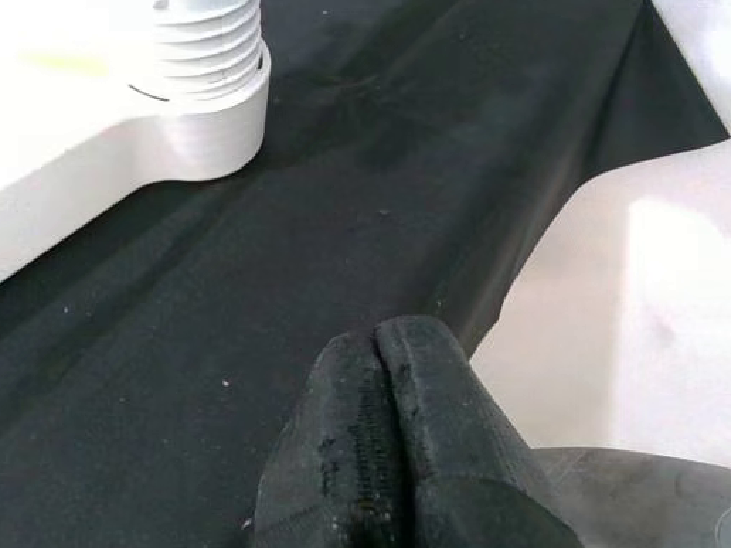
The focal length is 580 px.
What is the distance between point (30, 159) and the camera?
20.1cm

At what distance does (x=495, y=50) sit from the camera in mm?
371

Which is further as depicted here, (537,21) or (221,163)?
(537,21)

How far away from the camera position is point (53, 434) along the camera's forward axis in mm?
190

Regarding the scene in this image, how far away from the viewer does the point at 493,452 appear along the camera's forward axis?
6.5cm

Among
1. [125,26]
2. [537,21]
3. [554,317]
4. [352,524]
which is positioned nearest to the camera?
[352,524]

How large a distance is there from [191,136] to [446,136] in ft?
0.47

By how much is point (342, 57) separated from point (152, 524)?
0.863ft

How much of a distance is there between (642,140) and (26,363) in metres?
0.43

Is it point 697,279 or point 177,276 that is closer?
point 177,276

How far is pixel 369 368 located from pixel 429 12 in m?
0.35

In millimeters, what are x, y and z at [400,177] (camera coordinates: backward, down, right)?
(-288, -48, 17)

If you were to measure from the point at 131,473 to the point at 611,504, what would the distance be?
246mm

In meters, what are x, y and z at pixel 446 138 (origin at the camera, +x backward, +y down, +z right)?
(-0.314, -0.073, 0.044)

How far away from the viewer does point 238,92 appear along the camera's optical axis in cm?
22.4

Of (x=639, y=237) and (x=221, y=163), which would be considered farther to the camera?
(x=639, y=237)

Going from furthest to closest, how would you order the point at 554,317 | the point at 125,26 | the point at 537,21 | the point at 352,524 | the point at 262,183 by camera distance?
the point at 554,317
the point at 537,21
the point at 262,183
the point at 125,26
the point at 352,524

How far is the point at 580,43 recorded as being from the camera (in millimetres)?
395

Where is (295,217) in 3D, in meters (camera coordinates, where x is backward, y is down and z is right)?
(-0.258, -0.025, -0.032)

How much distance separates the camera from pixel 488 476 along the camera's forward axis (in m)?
0.06

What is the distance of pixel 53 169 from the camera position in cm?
20.5

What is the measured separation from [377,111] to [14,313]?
0.20 m

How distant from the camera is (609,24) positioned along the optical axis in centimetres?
41.4
